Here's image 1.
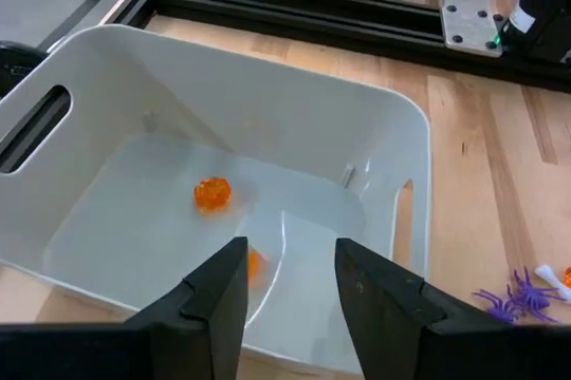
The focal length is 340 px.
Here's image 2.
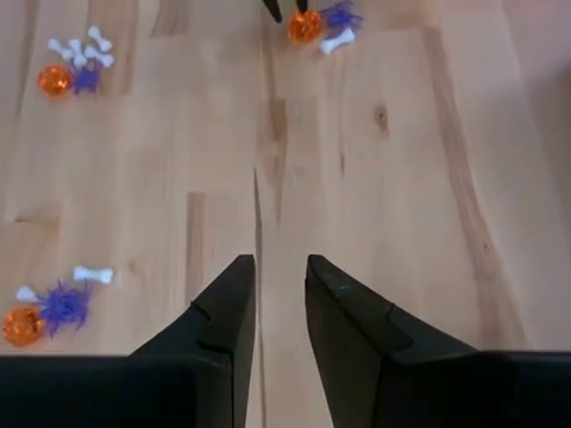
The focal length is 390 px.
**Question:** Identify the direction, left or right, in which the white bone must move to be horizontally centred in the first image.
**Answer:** left

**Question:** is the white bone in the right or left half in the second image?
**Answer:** left

